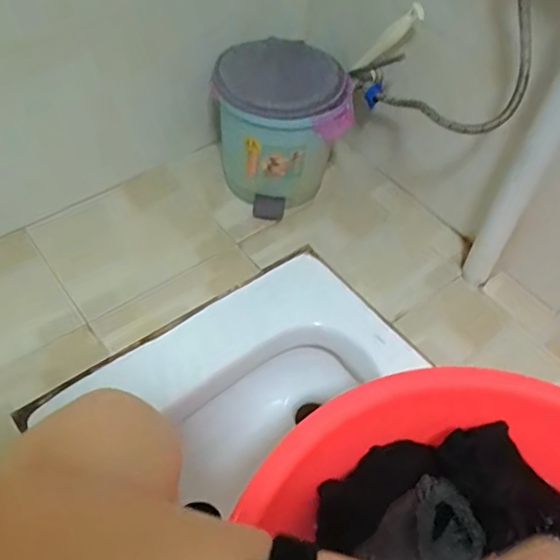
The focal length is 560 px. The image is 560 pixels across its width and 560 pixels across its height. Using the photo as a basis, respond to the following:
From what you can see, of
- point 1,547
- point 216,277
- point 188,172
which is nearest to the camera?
point 1,547

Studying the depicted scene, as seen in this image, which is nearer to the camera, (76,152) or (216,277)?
(216,277)

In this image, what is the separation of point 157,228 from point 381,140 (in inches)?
20.61

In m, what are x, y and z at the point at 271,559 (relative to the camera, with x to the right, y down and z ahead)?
(-0.004, 0.120, 0.239)

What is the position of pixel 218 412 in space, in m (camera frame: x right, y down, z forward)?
(-0.107, 0.230, 0.965)

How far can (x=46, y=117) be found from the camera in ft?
3.32

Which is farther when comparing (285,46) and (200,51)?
(200,51)

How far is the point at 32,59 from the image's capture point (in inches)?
31.71

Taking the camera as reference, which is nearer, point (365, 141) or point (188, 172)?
point (188, 172)

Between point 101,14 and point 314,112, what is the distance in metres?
0.36

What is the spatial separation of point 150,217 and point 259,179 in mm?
217

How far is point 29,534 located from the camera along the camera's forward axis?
0.23 m

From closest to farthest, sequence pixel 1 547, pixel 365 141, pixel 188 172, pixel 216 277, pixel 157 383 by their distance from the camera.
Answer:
pixel 1 547 < pixel 157 383 < pixel 216 277 < pixel 188 172 < pixel 365 141

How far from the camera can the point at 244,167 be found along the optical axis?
103.0cm

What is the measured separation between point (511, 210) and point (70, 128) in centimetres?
82.2

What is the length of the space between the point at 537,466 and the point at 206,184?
2.418 ft

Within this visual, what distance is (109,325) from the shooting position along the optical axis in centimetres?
91.8

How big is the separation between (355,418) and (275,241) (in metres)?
0.47

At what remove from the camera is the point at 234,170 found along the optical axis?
1047mm

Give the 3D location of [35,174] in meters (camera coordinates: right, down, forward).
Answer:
(-0.508, -0.220, 1.159)

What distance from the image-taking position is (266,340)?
0.92 metres

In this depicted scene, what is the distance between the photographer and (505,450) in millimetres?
672

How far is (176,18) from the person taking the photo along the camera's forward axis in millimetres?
1047
